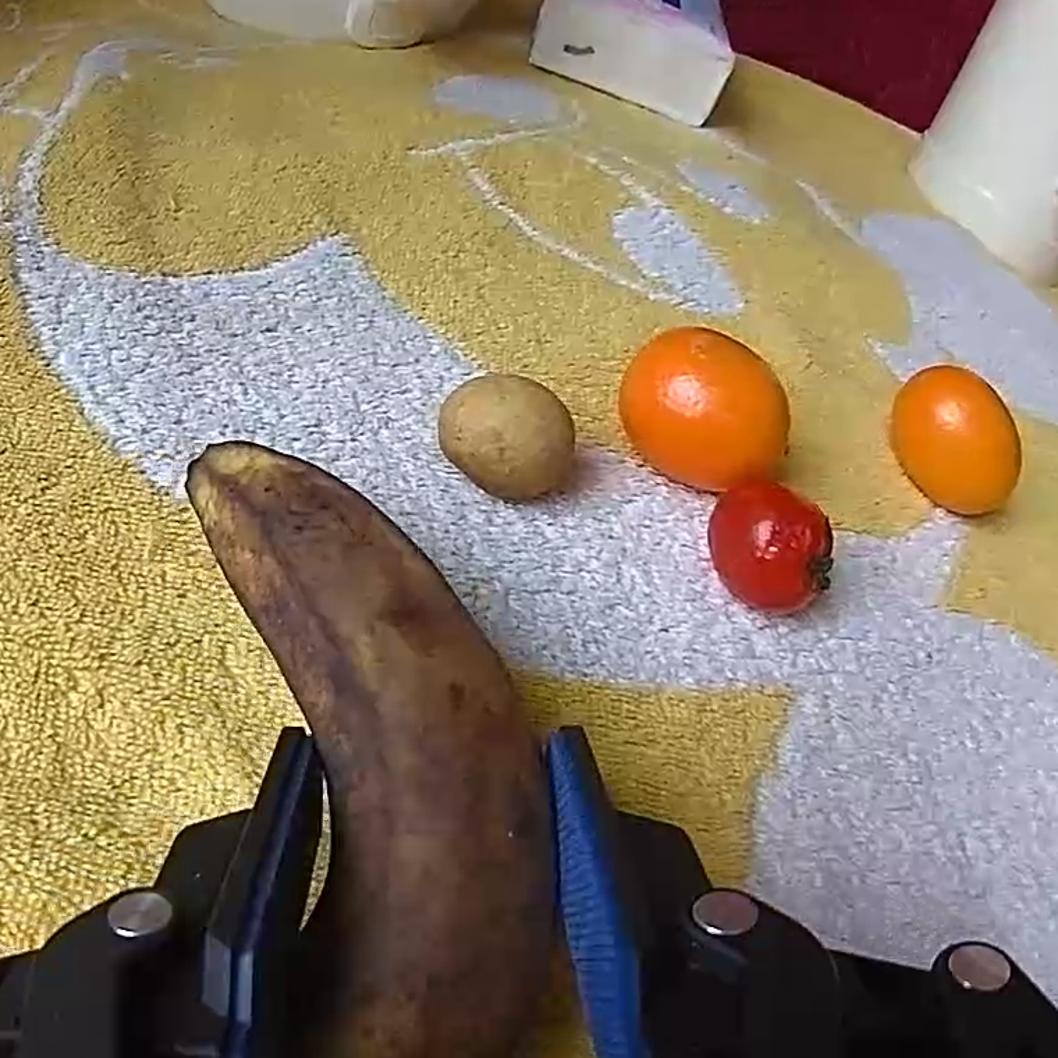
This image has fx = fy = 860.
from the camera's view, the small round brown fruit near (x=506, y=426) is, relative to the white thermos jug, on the left.
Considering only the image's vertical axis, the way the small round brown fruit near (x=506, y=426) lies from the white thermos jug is down.
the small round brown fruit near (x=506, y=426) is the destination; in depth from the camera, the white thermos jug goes closer
